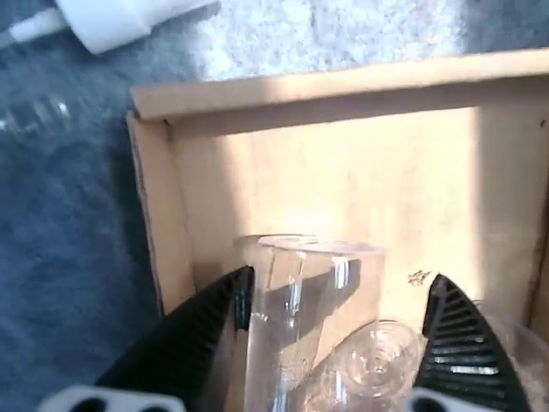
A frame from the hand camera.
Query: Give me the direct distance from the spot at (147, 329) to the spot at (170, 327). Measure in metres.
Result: 0.059 meters
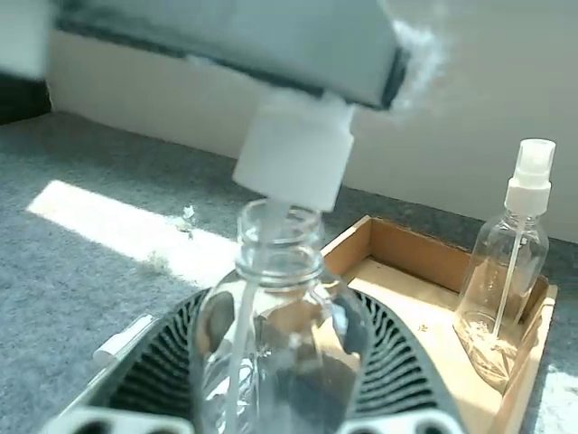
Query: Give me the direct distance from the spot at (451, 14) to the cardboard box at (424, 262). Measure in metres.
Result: 0.226 meters
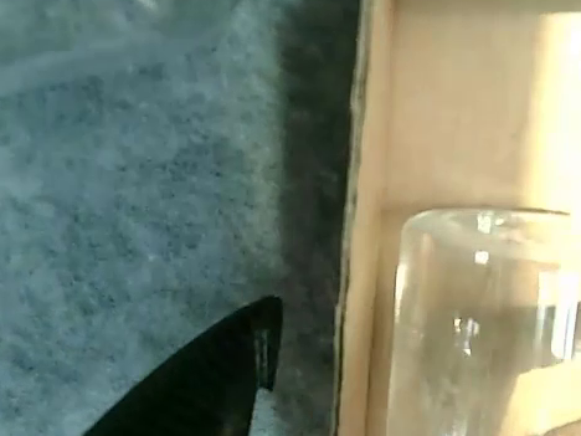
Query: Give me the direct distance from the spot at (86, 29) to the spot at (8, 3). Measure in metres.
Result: 0.017 meters
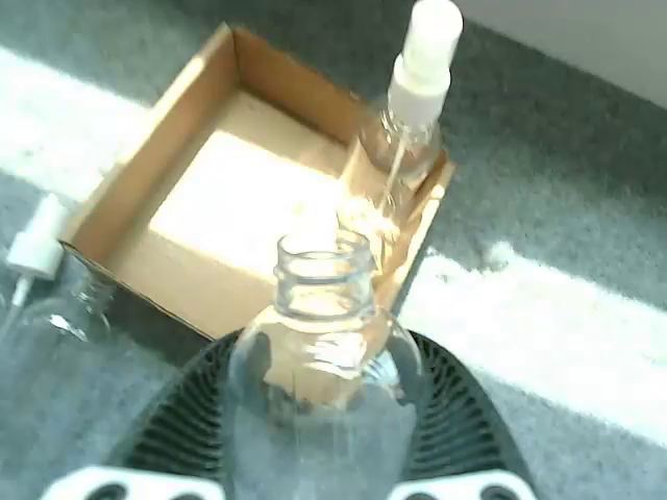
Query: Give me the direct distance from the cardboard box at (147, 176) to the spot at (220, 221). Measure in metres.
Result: 0.046 meters
